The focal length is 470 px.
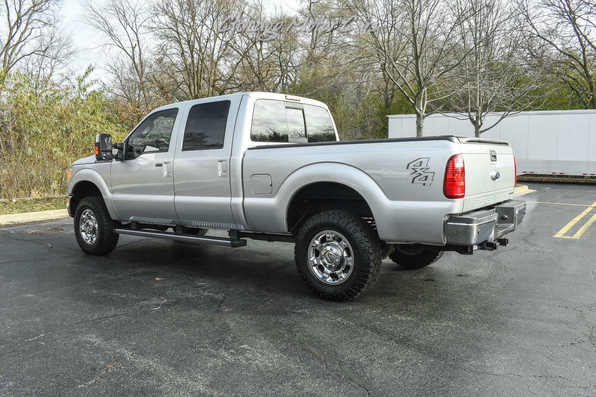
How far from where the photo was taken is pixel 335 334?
12.6ft

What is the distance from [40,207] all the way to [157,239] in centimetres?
511

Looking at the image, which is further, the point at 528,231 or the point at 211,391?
the point at 528,231

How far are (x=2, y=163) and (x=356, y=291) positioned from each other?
39.1ft

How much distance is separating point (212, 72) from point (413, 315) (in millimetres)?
23632

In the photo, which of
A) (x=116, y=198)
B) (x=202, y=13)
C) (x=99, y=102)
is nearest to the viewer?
(x=116, y=198)

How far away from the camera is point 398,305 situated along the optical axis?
15.0 ft

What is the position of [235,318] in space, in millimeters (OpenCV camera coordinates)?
(-565, 1086, 4230)

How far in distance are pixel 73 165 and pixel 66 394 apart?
5.04 meters

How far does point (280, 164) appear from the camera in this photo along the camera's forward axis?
192 inches

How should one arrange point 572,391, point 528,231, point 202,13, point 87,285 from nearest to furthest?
point 572,391, point 87,285, point 528,231, point 202,13

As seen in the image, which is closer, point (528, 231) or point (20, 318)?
point (20, 318)

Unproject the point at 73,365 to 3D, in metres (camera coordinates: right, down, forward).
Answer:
(-1.60, 1.19, 3.31)

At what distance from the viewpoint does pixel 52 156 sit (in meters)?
13.1

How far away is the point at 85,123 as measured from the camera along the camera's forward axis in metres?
13.5

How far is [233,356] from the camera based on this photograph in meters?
3.43

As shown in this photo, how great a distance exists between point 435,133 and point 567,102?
8531 millimetres

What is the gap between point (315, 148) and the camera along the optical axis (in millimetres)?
4648

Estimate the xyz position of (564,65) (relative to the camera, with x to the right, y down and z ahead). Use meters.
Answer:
(14.04, -7.00, 24.53)

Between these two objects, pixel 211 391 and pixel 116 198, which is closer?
pixel 211 391

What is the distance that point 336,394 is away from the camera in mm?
2885

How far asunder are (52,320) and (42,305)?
0.56m

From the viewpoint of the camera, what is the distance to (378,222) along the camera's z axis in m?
4.33
